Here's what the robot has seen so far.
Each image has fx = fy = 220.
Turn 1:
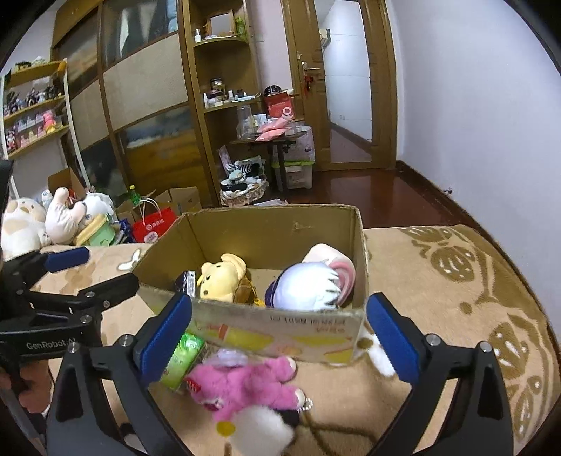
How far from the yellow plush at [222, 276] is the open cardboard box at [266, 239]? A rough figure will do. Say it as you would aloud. Seventy-eight millimetres
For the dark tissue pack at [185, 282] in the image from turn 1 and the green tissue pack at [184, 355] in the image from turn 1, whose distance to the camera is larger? The dark tissue pack
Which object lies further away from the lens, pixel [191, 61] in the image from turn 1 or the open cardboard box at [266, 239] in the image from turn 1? Pixel [191, 61] in the image from turn 1
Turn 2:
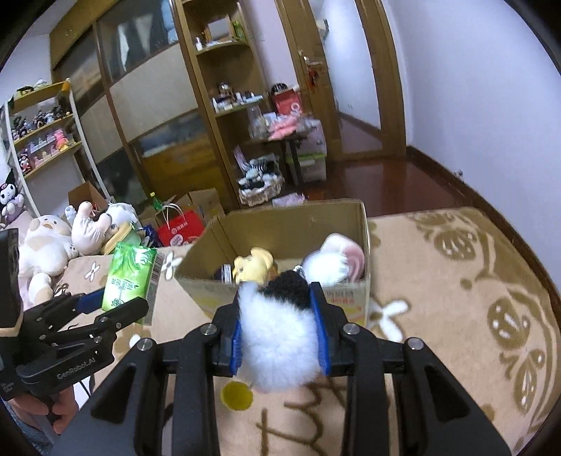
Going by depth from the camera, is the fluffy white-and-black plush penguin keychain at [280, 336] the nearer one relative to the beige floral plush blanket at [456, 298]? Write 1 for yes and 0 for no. 1
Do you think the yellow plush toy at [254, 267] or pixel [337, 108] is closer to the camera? The yellow plush toy at [254, 267]
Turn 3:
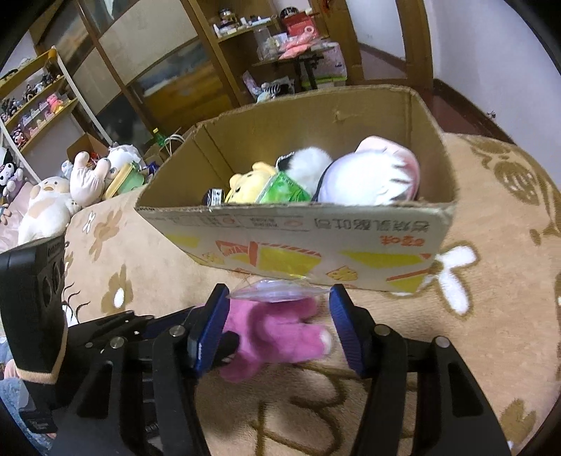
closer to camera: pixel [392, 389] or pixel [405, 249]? Pixel [392, 389]
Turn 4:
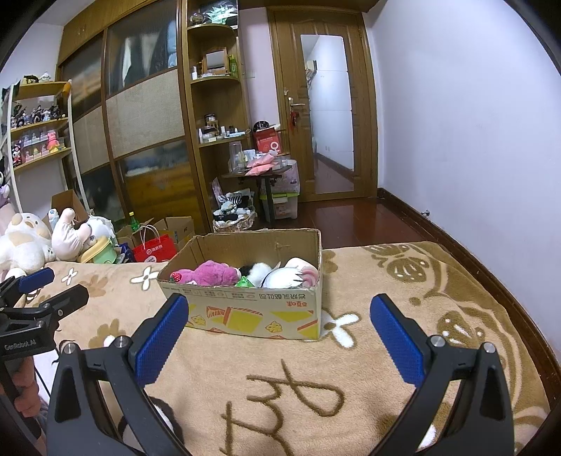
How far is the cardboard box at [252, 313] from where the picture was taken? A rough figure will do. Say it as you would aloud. Two hundred seventy-seven millimetres
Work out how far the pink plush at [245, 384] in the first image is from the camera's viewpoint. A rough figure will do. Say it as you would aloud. One hundred fifty-six millimetres
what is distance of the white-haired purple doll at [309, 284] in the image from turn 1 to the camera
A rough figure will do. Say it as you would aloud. One hundred seventy-five millimetres
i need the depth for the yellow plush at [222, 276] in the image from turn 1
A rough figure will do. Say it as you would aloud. Two hundred seventy-two millimetres
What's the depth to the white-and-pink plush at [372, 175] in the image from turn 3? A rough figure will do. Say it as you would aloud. One hundred eight millimetres
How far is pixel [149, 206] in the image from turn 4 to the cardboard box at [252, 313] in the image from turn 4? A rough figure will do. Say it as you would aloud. One thousand five hundred fifty-four millimetres
